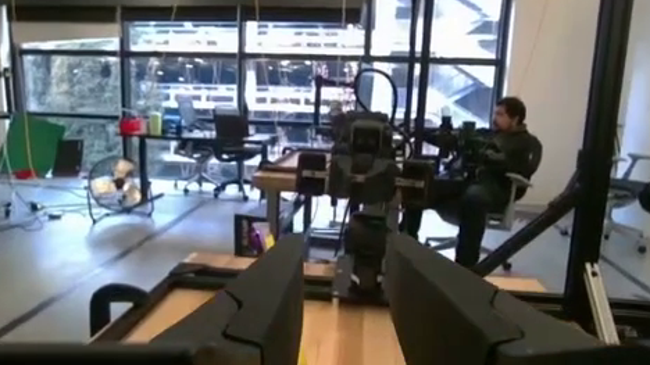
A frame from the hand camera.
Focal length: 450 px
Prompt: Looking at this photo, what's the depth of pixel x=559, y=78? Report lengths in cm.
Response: 433.5 cm

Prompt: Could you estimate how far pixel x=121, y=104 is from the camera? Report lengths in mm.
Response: 4830 mm

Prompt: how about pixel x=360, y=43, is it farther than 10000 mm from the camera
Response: no

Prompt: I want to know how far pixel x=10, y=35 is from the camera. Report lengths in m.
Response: 4.734 m

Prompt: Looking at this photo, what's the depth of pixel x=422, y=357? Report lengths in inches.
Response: 3.3 in

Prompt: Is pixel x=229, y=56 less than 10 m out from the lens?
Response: yes

